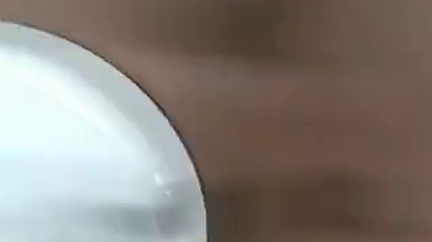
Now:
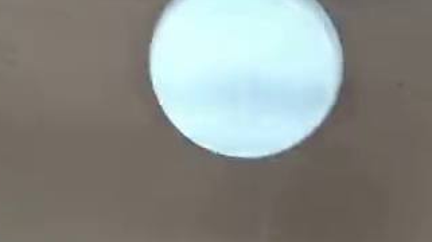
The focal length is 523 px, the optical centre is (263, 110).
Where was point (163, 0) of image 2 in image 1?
out of view
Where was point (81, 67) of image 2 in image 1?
out of view
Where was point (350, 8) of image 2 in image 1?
[218, 113]
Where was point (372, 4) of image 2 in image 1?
[264, 107]
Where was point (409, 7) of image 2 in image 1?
[345, 118]
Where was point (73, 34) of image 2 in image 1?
out of view
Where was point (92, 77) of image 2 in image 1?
out of view
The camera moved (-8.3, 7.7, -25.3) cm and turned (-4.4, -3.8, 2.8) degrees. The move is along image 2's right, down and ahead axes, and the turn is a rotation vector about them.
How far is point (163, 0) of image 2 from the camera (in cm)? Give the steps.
Match in image 1: out of view, so can't triangulate
Depth by eye ≈ 48.1 cm
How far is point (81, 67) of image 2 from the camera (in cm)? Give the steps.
Match in image 1: out of view, so can't triangulate
Depth by eye ≈ 51.2 cm
